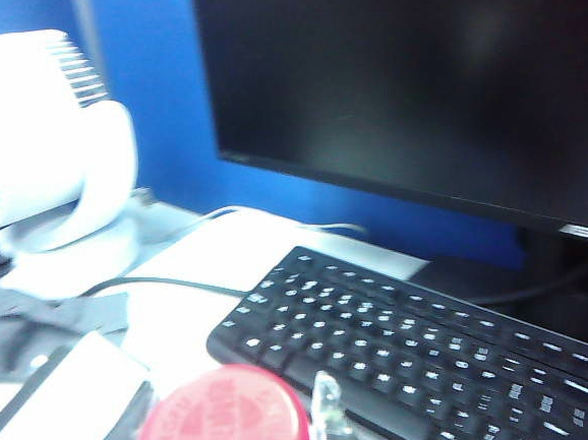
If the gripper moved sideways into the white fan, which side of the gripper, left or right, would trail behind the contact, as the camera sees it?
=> right
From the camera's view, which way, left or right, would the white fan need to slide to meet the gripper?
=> right
